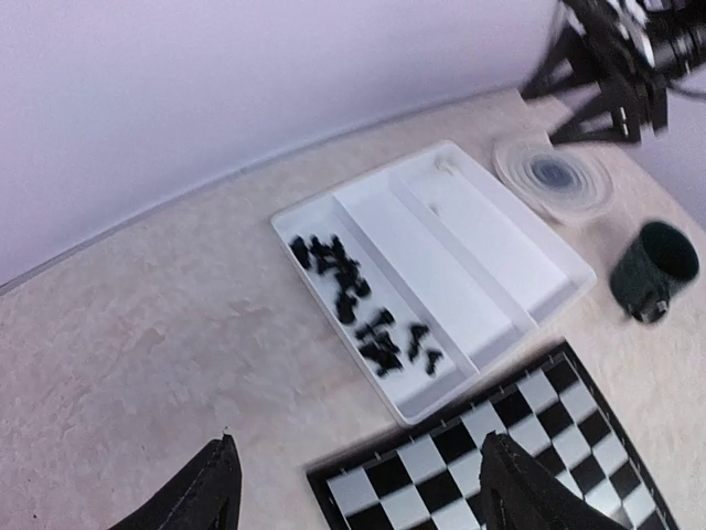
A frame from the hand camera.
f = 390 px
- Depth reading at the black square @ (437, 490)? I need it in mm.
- 281 millimetres
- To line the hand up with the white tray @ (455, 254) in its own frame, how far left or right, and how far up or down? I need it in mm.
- 115 millimetres to the right, then 91 millimetres down
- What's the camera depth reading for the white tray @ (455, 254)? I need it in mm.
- 430 millimetres
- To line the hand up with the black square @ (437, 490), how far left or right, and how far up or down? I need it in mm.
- 68 millimetres to the right, then 203 millimetres down
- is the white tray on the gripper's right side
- Yes
